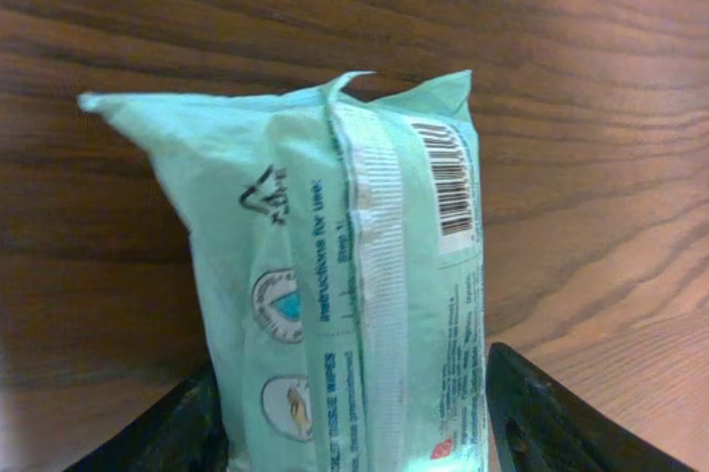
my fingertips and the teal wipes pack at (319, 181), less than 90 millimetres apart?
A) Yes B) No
A
